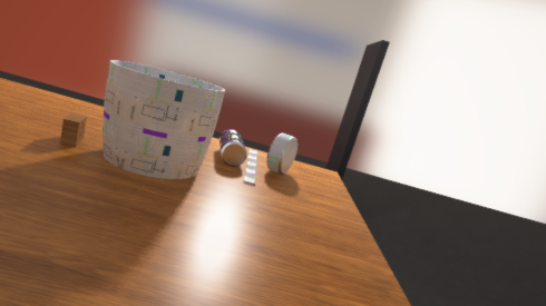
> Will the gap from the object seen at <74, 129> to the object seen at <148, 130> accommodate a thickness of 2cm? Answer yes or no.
yes
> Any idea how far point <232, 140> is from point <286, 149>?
11cm
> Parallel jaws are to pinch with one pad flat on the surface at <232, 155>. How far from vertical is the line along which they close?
90°
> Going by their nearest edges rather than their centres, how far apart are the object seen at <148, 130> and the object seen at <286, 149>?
15cm
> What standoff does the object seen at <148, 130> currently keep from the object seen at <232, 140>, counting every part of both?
6cm
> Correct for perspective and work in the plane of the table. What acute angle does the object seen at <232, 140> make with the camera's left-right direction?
81°
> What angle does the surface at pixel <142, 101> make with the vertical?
1°
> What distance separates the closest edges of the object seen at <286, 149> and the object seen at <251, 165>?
2cm
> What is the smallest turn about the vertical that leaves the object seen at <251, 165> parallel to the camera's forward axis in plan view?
5°
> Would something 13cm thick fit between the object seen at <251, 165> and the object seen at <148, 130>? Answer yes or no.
no
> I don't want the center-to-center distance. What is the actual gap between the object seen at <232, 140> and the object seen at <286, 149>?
4cm
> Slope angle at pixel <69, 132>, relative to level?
90°
